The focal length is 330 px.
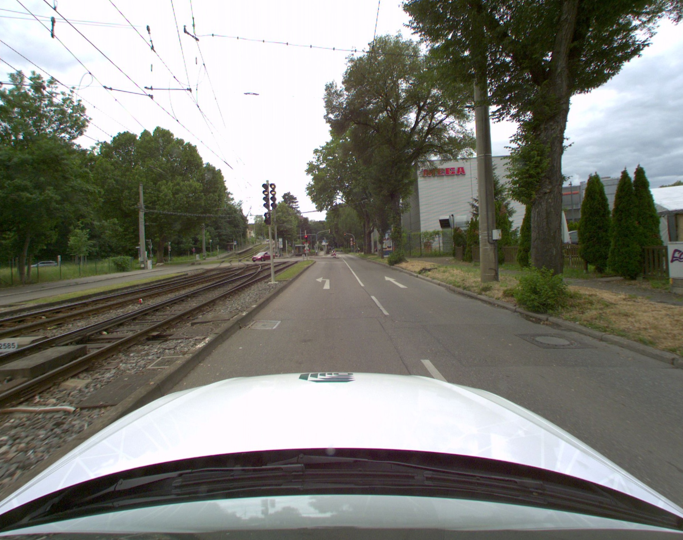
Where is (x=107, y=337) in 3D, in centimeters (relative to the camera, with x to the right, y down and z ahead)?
(-458, 129, 625)

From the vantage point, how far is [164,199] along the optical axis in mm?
45674

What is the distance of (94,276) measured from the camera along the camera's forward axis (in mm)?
30237

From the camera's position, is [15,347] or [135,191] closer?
[15,347]

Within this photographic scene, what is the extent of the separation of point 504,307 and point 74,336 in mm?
9217

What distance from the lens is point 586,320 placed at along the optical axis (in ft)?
20.3

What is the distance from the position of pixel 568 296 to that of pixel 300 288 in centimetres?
844

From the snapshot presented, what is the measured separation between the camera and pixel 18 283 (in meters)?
22.2

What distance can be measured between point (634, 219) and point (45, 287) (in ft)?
99.7

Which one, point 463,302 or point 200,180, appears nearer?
point 463,302

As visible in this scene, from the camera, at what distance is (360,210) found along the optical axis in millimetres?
50980

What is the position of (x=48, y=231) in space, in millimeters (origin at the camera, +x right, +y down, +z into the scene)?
(-22629, -2928, 23914)

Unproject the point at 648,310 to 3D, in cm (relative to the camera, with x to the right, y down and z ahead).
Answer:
(526, 67, 612)

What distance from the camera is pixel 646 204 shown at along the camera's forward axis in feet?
33.3

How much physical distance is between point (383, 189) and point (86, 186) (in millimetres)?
21415

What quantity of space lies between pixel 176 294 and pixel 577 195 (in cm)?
8767

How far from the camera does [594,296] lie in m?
7.34

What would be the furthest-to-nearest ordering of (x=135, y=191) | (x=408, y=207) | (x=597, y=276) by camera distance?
(x=135, y=191), (x=408, y=207), (x=597, y=276)

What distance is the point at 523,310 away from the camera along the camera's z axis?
767cm

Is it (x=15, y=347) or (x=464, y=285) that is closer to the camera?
(x=15, y=347)

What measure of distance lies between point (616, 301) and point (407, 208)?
37.1 metres

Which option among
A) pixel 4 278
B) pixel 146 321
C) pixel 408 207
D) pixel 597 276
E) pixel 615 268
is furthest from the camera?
pixel 408 207

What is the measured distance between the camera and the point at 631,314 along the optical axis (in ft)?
19.7
